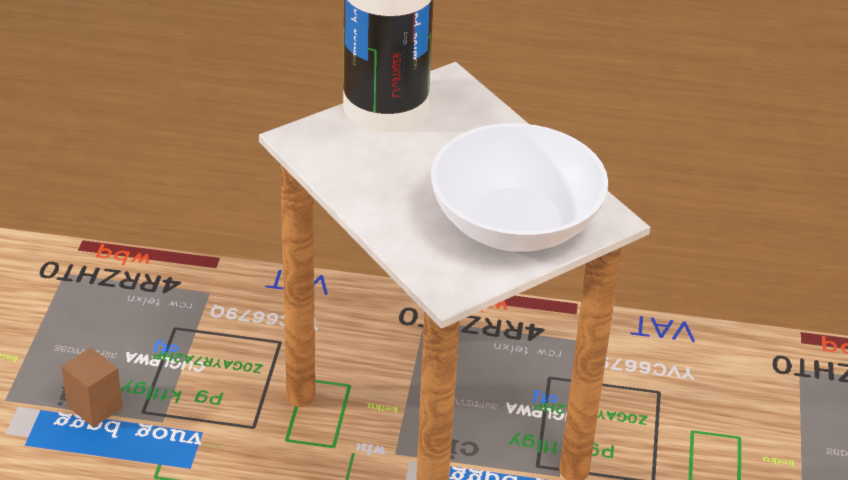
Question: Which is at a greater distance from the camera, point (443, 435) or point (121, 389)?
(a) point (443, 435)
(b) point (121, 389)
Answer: b

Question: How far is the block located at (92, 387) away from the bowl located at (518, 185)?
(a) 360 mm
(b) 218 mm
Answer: a

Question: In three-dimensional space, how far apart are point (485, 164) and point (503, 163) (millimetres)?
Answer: 12 mm

